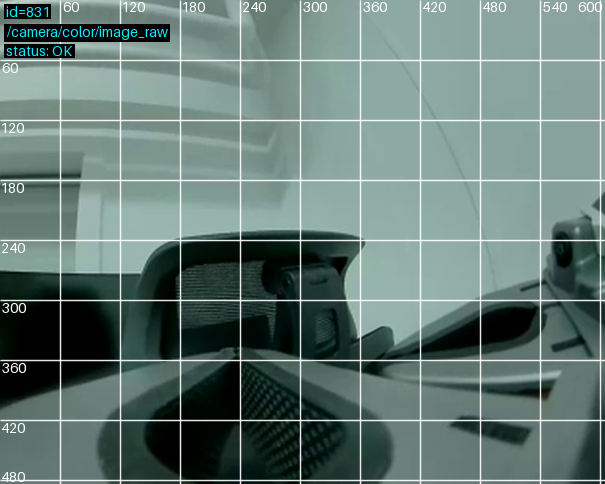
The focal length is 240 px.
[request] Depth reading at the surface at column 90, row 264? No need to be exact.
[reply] Maybe 0.63m.
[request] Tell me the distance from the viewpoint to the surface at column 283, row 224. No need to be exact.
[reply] It's 1.24m away.
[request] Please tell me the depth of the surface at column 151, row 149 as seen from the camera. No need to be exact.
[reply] Close to 0.85m.
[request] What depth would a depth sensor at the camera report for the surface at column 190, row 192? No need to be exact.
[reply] Somewhere near 0.94m.
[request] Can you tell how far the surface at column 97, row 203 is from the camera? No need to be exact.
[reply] The surface at column 97, row 203 sits about 0.68m away.
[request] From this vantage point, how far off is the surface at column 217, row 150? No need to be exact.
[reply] Roughly 1.02m.
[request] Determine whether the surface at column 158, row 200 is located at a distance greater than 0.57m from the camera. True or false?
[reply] True.
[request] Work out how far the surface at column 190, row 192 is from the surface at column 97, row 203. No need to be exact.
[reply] About 0.39m, straight-line.
